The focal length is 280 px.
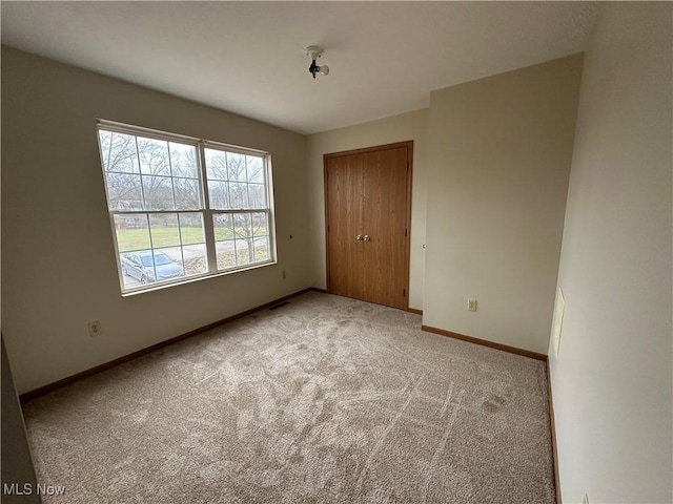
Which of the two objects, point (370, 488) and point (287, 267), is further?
point (287, 267)

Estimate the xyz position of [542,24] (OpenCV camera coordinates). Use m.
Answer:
(1.21, -1.34, 1.62)

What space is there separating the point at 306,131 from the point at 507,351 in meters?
3.52

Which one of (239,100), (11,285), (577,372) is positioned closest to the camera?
(577,372)

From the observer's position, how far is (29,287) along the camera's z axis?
191 cm

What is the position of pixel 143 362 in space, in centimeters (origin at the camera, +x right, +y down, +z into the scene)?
(-167, 96, 238)

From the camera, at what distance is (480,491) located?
128 cm

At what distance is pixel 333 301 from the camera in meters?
3.84

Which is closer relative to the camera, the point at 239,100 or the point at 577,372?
the point at 577,372

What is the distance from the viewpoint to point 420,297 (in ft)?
11.0

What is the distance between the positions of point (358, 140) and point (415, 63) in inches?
60.0

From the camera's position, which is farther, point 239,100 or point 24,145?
point 239,100

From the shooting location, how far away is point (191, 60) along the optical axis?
1938mm

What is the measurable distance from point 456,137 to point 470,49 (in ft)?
2.32

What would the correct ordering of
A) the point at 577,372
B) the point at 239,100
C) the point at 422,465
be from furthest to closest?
the point at 239,100
the point at 422,465
the point at 577,372

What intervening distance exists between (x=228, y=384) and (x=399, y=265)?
228 centimetres

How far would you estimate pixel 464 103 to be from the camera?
240 centimetres

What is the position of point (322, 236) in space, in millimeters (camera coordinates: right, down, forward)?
(-213, -229, 4129)

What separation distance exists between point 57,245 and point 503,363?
3.57m

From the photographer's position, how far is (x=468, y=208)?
8.19 feet

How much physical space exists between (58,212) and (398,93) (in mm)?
2929

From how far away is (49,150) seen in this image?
194 cm

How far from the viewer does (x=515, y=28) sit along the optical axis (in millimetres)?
1656
